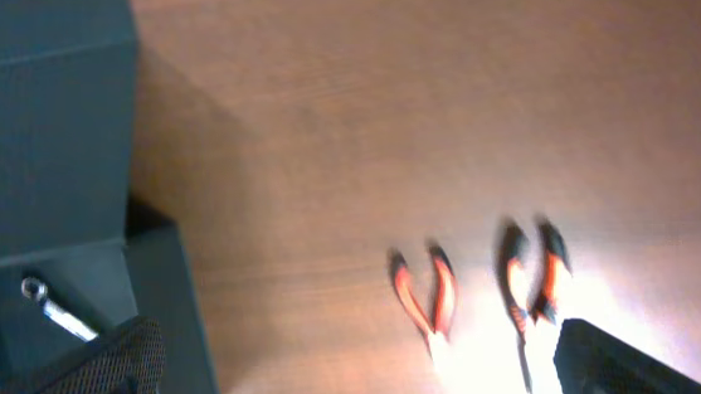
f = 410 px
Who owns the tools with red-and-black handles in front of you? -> Can't tell from the photo.
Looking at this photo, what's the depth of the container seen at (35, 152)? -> ~331 mm
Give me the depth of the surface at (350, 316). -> ~379 mm
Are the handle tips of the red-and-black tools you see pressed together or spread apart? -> The handle tips are spread apart.
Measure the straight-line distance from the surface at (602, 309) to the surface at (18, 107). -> ~543 mm
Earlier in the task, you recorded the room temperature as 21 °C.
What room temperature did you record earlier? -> 21 °C
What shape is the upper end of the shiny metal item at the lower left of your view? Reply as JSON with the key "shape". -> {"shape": "ring"}
